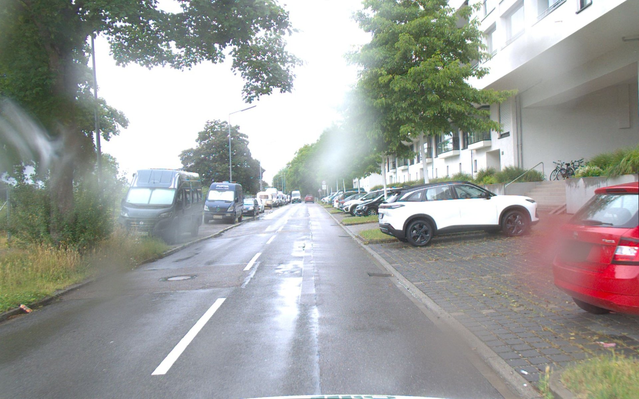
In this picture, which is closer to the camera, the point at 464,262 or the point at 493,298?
the point at 493,298

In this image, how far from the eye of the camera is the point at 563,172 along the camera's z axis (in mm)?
31675

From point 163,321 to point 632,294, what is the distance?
5.37 metres

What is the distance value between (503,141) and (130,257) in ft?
88.1

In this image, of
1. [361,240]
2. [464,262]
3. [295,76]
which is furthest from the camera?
[361,240]

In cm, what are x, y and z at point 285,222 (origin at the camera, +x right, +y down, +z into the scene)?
(-223, 142, 3048)

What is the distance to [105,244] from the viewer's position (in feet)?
41.1

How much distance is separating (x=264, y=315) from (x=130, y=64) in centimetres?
1216

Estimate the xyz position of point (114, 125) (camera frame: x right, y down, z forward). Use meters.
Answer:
(-10.50, -3.36, 26.83)

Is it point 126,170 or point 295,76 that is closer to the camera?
point 126,170

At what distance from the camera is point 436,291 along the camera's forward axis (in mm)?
8389

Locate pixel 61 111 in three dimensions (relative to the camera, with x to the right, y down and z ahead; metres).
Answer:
(-5.88, -1.80, 11.99)

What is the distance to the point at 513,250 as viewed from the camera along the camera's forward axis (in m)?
12.2

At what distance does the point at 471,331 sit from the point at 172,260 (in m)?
10.3

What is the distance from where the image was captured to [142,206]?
63.4ft

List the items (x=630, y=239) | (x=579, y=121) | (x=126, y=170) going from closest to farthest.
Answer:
(x=630, y=239)
(x=126, y=170)
(x=579, y=121)

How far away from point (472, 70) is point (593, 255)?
1457 cm

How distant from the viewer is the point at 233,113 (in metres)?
45.7

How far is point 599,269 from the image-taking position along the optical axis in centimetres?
537

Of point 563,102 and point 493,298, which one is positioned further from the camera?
point 563,102

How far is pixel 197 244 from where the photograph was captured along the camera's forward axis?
19362mm

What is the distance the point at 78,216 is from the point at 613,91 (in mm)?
29514

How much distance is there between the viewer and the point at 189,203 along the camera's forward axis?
71.9ft
